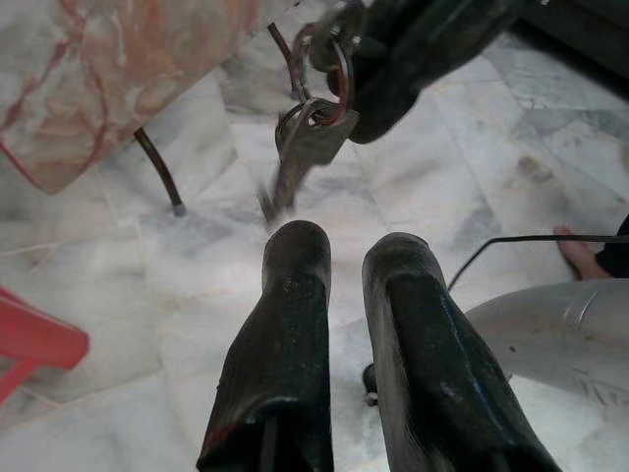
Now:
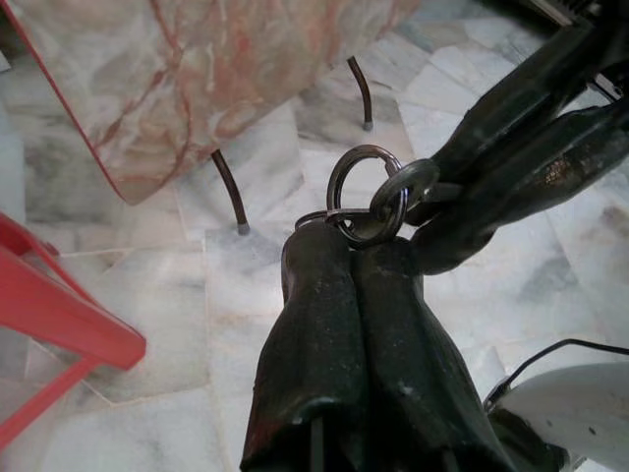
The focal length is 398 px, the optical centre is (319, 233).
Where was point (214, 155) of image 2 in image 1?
[138, 135]
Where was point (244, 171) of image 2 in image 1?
[172, 150]
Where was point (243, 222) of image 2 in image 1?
[178, 203]
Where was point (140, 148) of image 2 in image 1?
[50, 131]
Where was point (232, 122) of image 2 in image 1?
[152, 98]
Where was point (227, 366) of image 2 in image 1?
[179, 349]
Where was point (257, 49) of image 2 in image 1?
[169, 17]
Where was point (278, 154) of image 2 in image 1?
[207, 130]
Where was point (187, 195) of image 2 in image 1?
[113, 180]
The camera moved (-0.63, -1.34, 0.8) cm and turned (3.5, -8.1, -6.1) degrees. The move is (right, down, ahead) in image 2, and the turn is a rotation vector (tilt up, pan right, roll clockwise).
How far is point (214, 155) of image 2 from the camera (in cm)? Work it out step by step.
Match in image 1: (138, 135)
Lens distortion: small
Without the rotation = (138, 135) rotated by (-3.5, 8.1, 6.1) degrees = (213, 150)
Shift in y = 150 - 155 = -5 px, too small to triangulate
Depth ≈ 80.2 cm
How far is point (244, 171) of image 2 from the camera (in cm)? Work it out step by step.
Match in image 1: (172, 150)
Lens distortion: small
Without the rotation = (172, 150) rotated by (-3.5, 8.1, 6.1) degrees = (242, 166)
Shift in y = 166 - 171 = -5 px, too small to triangulate
Depth ≈ 101.4 cm
